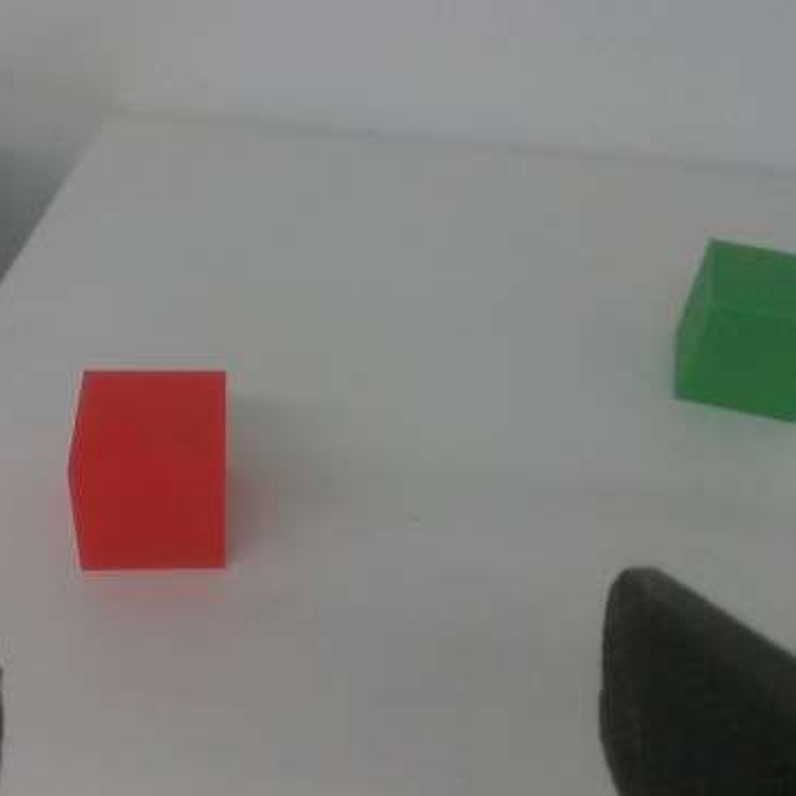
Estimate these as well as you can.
the red cube at (x=151, y=469) how wide
(a) 0.05 metres
(b) 0.11 metres
(a) 0.05 metres
If you measured the red cube at (x=151, y=469) with a tape, what would you get along its longest side?
(a) 0.04 metres
(b) 0.02 metres
(c) 0.01 metres
(d) 0.07 metres
(d) 0.07 metres
Which is closer: the red cube at (x=151, y=469), the green cube at (x=759, y=328)?
(a) the green cube
(b) the red cube
(b) the red cube
